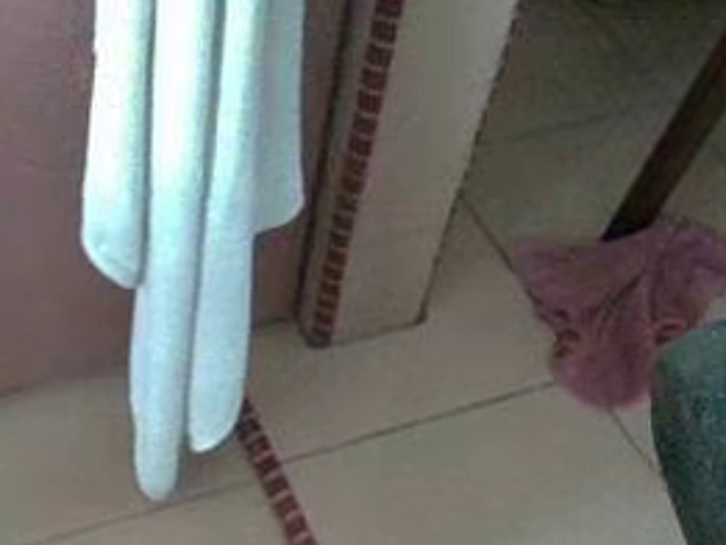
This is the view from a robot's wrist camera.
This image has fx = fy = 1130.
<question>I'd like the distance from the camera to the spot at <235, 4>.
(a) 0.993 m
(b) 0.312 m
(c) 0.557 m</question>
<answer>c</answer>
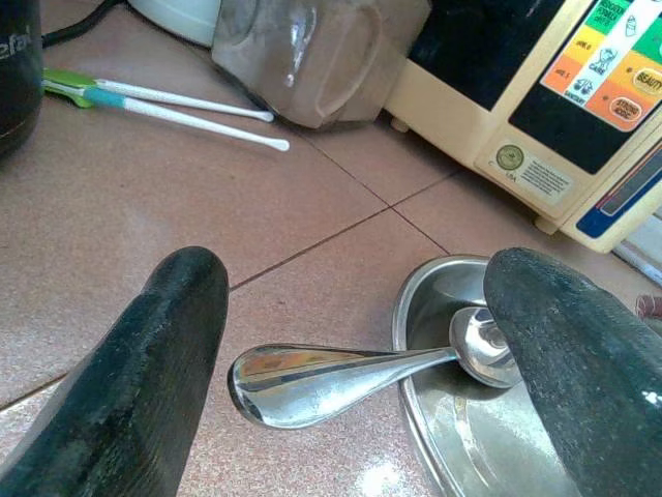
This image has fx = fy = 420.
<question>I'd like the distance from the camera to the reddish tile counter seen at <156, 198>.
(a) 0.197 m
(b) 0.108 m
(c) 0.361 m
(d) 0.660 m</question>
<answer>a</answer>
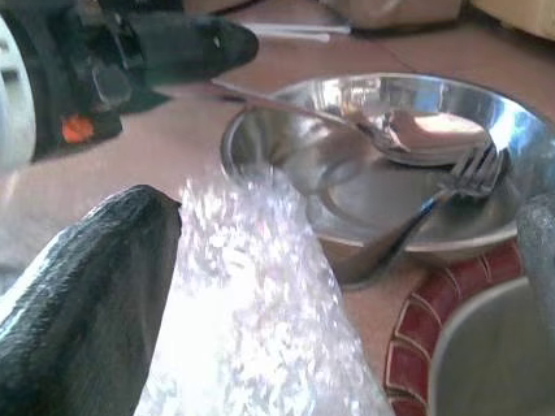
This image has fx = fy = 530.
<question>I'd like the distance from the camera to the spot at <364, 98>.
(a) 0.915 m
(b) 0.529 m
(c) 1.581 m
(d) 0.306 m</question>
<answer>d</answer>
